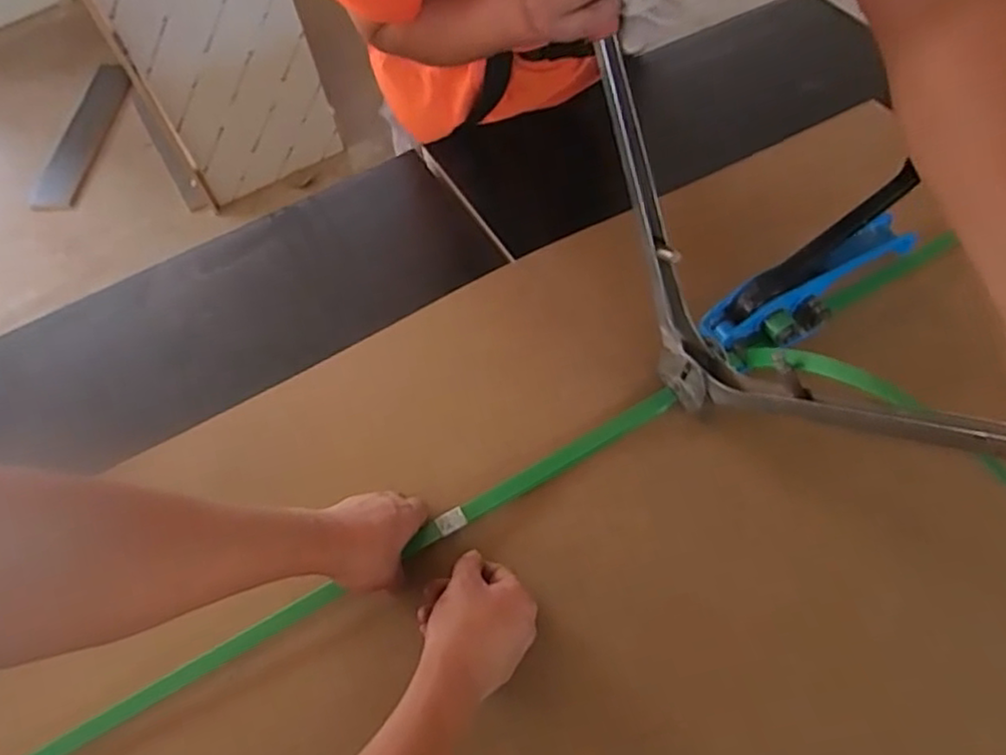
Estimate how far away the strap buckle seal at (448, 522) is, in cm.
60.8
